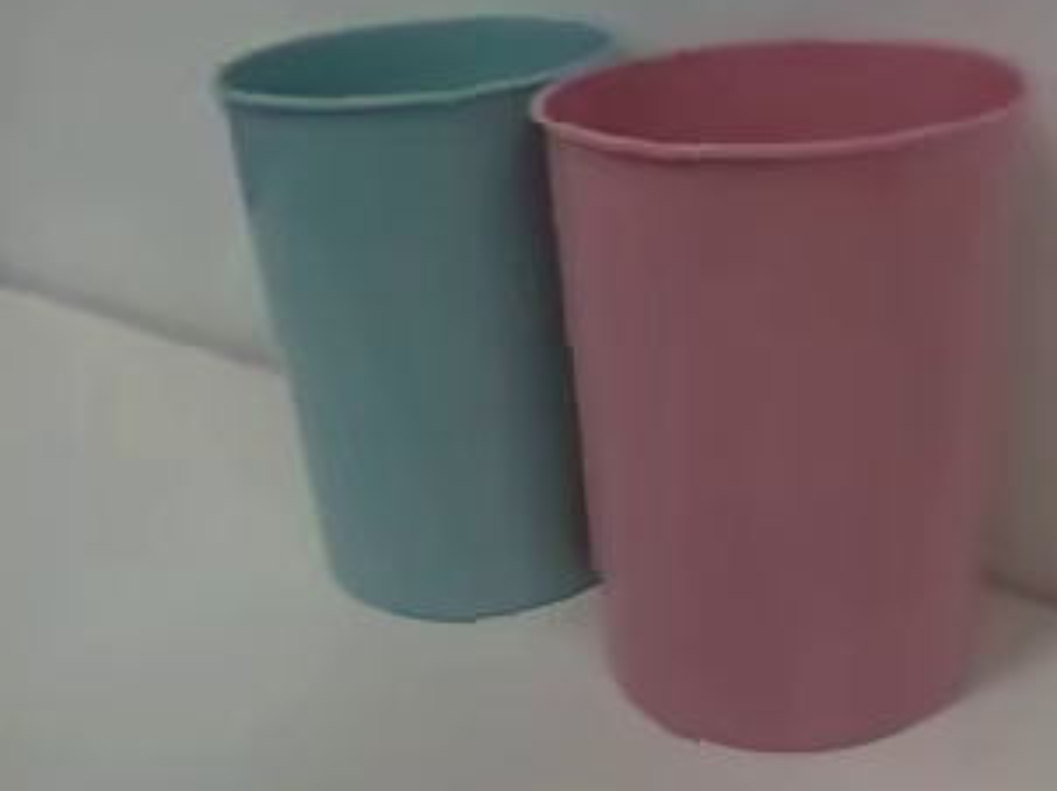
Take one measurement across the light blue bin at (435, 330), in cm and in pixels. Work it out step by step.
Real span: about 26.6 cm
Opposite edges: (416, 22), (416, 617)
Apparent span = 617 - 22 = 595 px
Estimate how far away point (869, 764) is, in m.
0.500
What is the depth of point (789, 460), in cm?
44.7
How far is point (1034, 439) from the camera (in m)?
0.557
